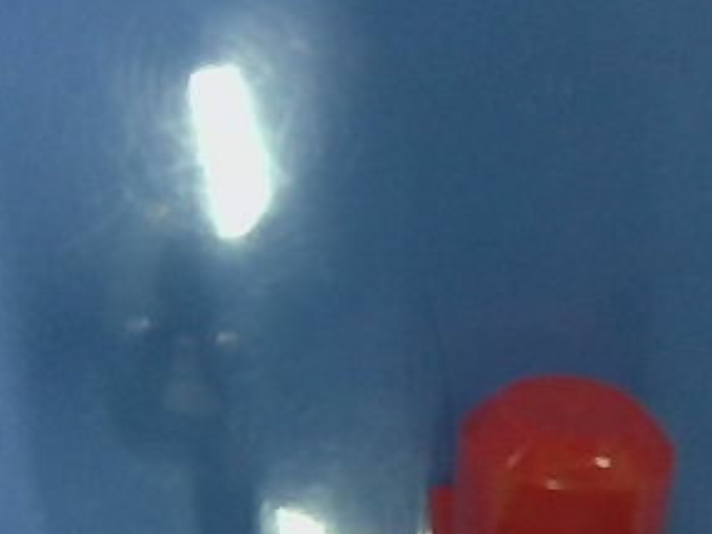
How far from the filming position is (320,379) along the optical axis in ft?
0.567

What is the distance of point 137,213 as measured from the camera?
0.541 ft

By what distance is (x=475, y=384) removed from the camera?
17.3 cm

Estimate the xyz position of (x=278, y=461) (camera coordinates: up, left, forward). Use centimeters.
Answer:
(-3.0, 1.2, 17.7)

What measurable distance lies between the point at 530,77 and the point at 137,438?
3.13 inches

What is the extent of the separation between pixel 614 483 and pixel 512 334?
0.035 m

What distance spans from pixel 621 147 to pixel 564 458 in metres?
0.046

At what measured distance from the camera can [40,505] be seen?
17.9 centimetres

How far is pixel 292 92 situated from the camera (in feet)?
0.523

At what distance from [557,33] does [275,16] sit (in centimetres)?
3.8

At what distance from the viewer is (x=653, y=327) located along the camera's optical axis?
17.0 cm

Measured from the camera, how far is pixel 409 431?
0.176 m

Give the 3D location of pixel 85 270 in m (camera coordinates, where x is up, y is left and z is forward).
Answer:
(-0.001, 0.039, 0.167)

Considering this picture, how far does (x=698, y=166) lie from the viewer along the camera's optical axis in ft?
0.531

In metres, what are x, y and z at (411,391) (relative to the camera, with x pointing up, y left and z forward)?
(-0.019, -0.008, 0.173)

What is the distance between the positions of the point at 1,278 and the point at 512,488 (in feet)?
0.260

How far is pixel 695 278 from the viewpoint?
16.7cm
